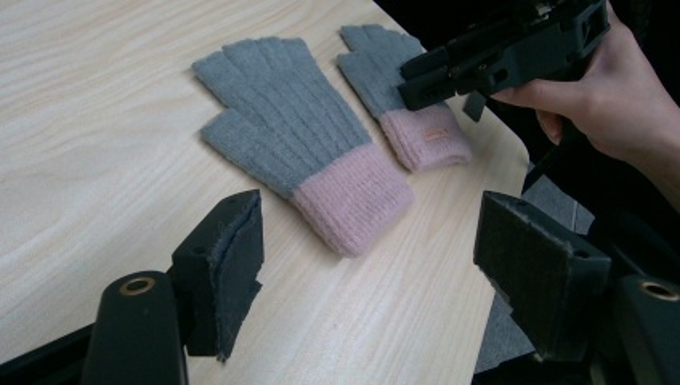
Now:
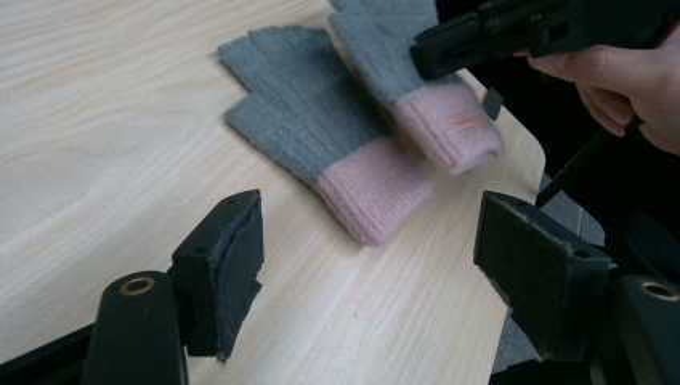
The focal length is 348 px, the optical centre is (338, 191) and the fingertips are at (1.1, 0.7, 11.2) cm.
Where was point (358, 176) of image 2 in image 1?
[335, 187]
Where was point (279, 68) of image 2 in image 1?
[255, 81]
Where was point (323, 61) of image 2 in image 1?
[300, 72]
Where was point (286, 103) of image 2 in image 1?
[262, 117]
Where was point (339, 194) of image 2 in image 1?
[315, 208]
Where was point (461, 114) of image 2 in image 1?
[431, 128]
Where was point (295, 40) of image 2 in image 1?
[272, 53]
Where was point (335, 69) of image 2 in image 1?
[313, 80]
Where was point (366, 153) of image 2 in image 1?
[343, 164]
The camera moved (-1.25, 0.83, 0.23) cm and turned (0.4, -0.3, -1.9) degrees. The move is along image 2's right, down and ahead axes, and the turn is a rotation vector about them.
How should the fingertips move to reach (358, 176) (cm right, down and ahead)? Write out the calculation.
Same point in image 1: (335, 187)
Lens distortion: small
Corrected for the turn = (335, 187) rotated by (-0.4, 0.3, 1.9) degrees = (337, 189)
Disparity in x = 337 − 358 = -21 px
Pixels from centre = 337 − 338 = -1 px
Depth = (focal length × move right − pixels from centre × move ahead) / disparity = (348 × (-1.25) − (-1) × 0.23) / (-21) = (-435 − (-0.23)) / (-21) = -434.77 / (-21) = 20.7 cm
Right of the camera = (x − centre x) × depth / focal length = (358 − 338) × 20.7 / 348 = 1.2 cm
Down from the camera = (y − centre y) × depth / focal length = (176 − 191) × 20.7 / 348 = -0.9 cm
From the fingertips = (right, down, depth) − fingertips = (1.2, -0.9, 20.7) − (1.1, 0.7, 11.2) = (0.1, -1.6, 9.5) cm
Between the fingers? no
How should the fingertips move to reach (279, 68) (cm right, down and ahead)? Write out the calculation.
Same point in image 1: (255, 81)
Lens distortion: small
Corrected for the turn = (255, 81) rotated by (-0.4, 0.3, 1.9) degrees = (261, 81)
Disparity in x = 261 − 279 = -18 px
Pixels from centre = 261 − 338 = -77 px
Depth = (focal length × move right − pixels from centre × move ahead) / disparity = (348 × (-1.25) − (-77) × 0.23) / (-18) = (-435 − (-17.71)) / (-18) = -417.29 / (-18) = 23.2 cm
Right of the camera = (x − centre x) × depth / focal length = (279 − 338) × 23.2 / 348 = -3.9 cm
Down from the camera = (y − centre y) × depth / focal length = (68 − 191) × 23.2 / 348 = -8.2 cm
From the fingertips = (right, down, depth) − fingertips = (-3.9, -8.2, 23.2) − (1.1, 0.7, 11.2) = (-5.0, -8.9, 12.0) cm
Between the fingers? no
